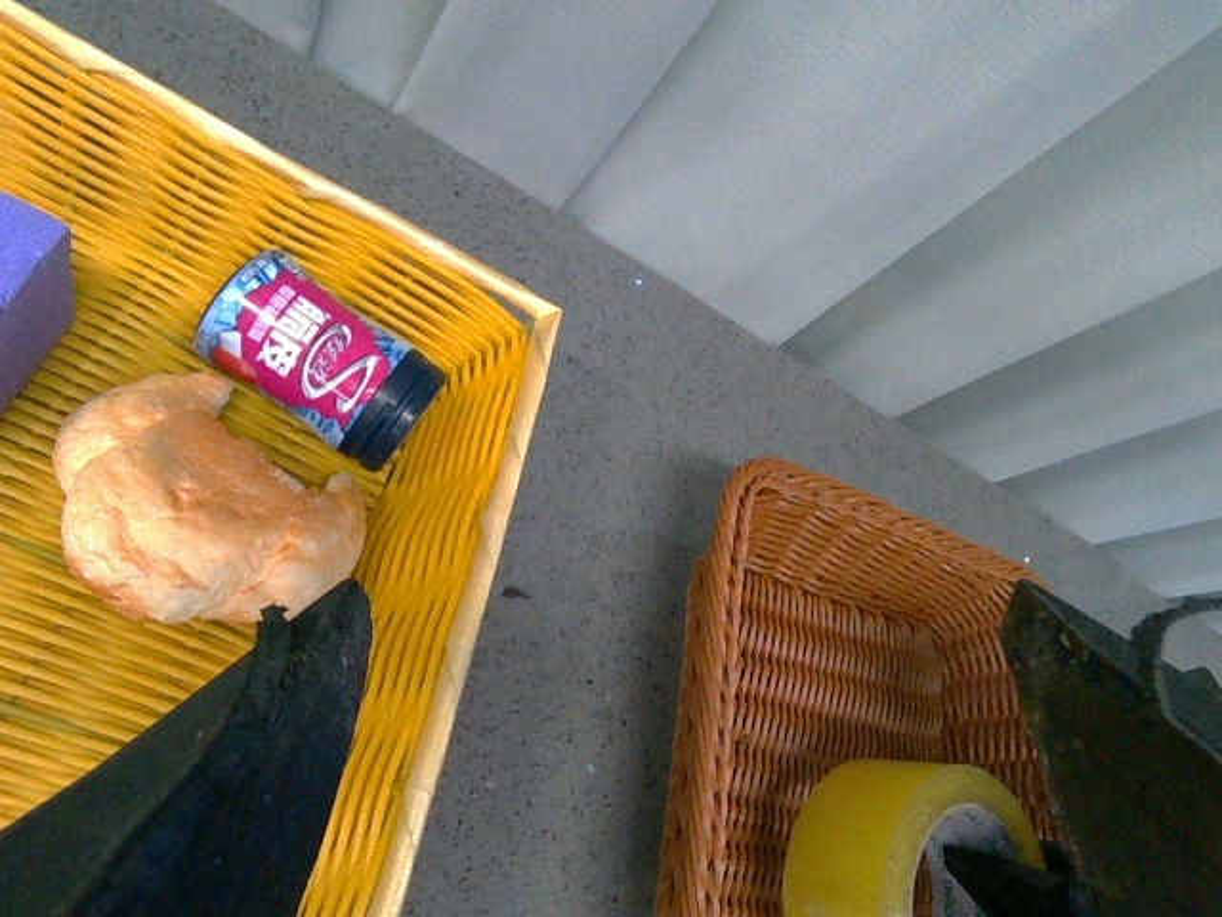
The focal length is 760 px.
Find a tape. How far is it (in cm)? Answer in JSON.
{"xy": [875, 816], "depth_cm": 31.5}
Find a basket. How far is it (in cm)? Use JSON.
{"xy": [167, 195], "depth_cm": 27.8}
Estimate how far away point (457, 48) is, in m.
0.342
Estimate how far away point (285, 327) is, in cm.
26.3
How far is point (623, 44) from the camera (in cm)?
32.7
